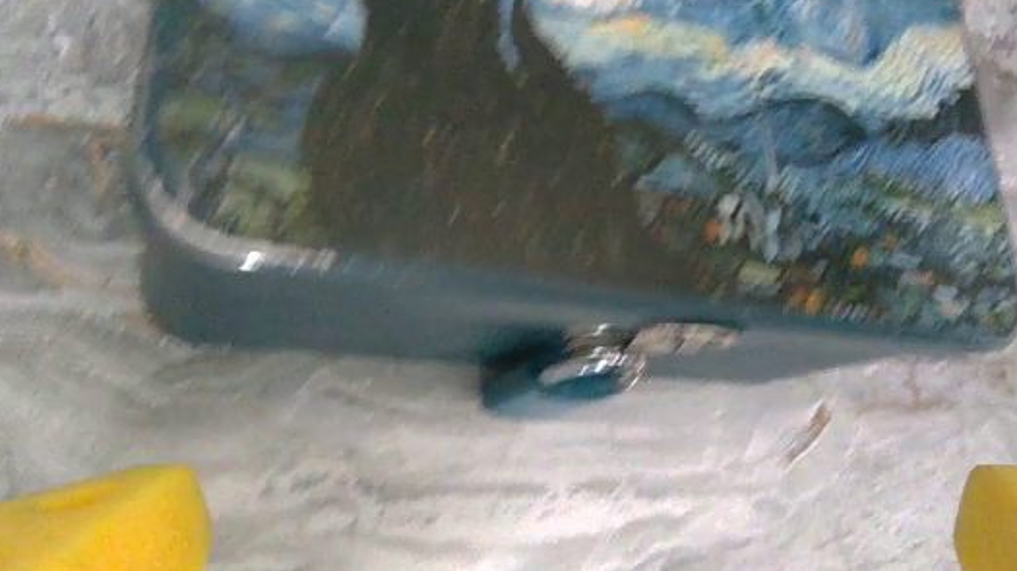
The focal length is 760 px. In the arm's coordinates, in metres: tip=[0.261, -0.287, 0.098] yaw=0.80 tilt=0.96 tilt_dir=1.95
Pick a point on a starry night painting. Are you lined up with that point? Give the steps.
Starry night painting: pixel (595, 20)
Going straight down, the gripper lands at: (382, 521)
Offset right in the picture ≈ 0.005 m
Offset up in the picture ≈ 0.078 m
Picture right, in the arm's axes = (cos(yaw), sin(yaw)) = (cos(0.80), sin(0.80)) = (0.697, 0.717)
Picture up, in the arm's axes = (-sin(yaw), cos(yaw)) = (-0.717, 0.697)
Move = offset right × picture right + offset up × picture up = 0.005 × (0.697, 0.717) + 0.078 × (-0.717, 0.697) = (-0.052, 0.058) m
Target = tip + move = (0.261, -0.287) + (-0.052, 0.058) = (0.209, -0.229) m
Distance to move = √((-0.052)² + 0.058²) = 0.078 m
Lined up (within 0.02 m)? 0.078 ≥ 0.02, so no
